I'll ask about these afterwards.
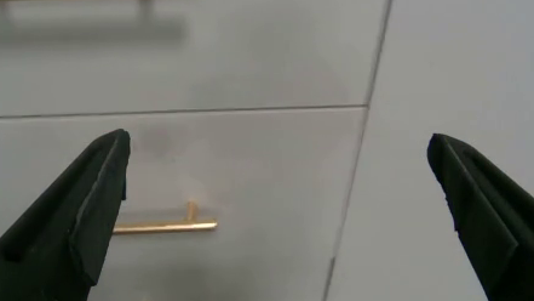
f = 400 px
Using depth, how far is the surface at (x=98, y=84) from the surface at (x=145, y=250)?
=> 22.6cm
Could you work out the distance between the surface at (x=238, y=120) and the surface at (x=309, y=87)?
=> 6.3cm
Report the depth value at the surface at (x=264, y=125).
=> 33.3cm
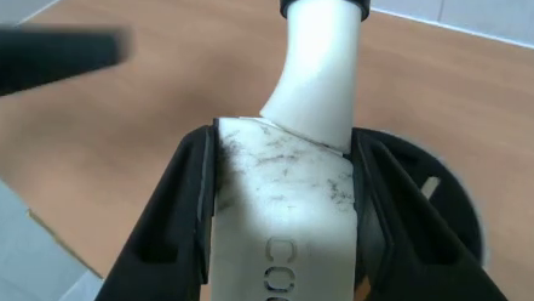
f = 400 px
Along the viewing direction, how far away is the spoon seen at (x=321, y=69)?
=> 12.1cm
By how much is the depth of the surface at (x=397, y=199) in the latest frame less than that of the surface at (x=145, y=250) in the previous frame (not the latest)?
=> 34.1cm
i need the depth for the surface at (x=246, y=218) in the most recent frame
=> 11.7cm
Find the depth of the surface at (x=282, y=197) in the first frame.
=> 40.3cm
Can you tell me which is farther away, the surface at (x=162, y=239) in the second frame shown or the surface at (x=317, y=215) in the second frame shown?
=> The surface at (x=317, y=215) in the second frame shown
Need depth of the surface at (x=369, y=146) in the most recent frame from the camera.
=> 11.9cm
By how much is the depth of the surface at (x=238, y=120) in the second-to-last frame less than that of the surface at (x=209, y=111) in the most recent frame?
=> 30.3cm
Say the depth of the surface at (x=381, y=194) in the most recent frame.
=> 10.1cm
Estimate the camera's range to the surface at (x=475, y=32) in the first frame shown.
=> 29.4cm
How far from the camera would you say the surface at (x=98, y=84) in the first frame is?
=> 28.6cm
